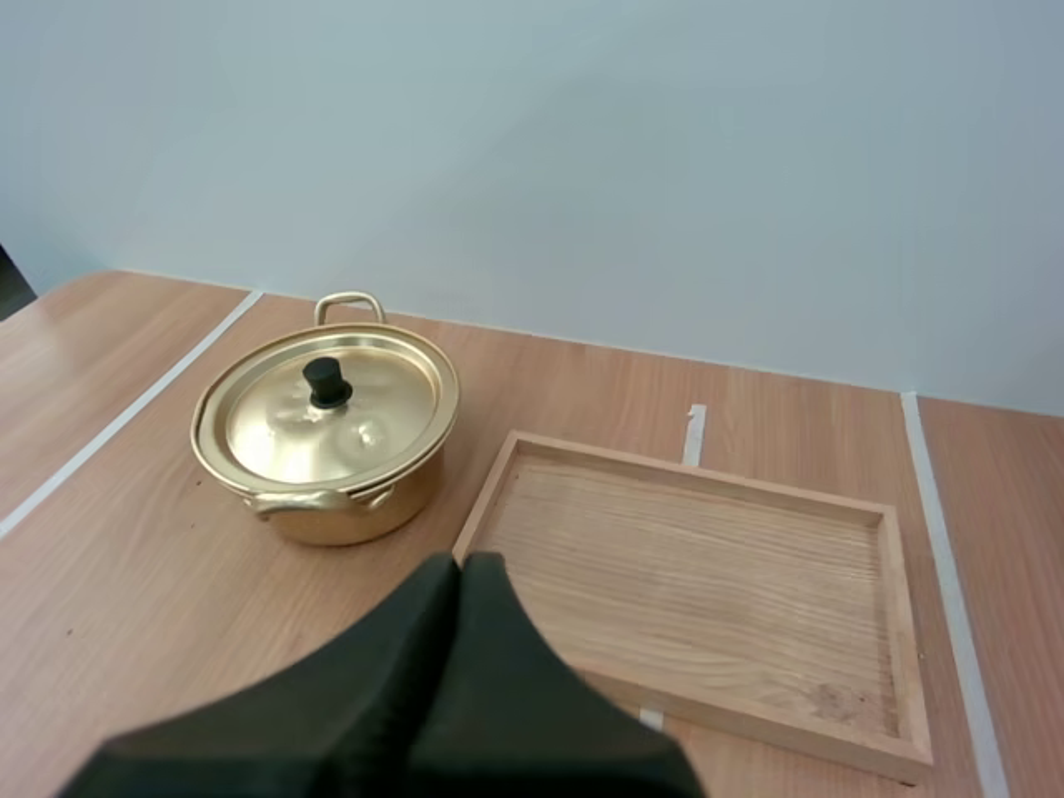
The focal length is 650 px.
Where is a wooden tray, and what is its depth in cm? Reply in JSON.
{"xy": [725, 602], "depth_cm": 38.2}
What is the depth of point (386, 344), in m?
0.474
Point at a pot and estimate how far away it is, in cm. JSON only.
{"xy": [326, 424], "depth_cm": 40.4}
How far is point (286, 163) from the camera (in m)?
0.552
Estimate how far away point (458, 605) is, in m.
0.098
